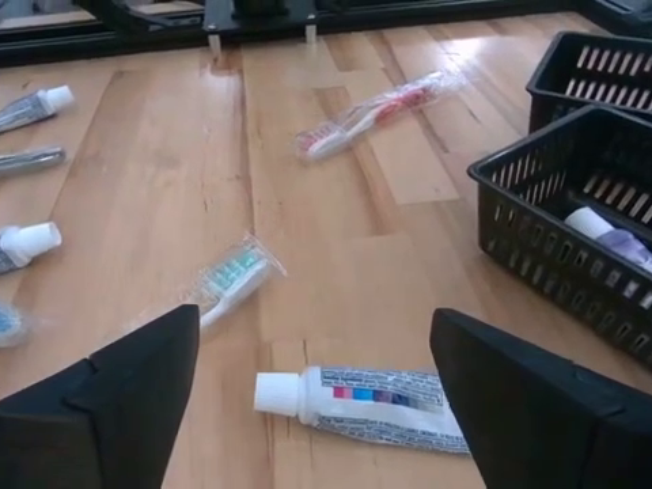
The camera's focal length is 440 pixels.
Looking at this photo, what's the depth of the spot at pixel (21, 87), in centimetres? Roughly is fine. 42 centimetres
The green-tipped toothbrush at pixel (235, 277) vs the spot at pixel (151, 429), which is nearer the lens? The spot at pixel (151, 429)
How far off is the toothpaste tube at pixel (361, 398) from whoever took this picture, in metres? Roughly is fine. 0.18 metres
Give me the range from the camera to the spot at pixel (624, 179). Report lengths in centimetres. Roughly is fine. 27 centimetres
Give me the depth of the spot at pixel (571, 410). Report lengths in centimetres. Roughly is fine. 7 centimetres
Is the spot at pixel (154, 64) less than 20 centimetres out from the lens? Nope
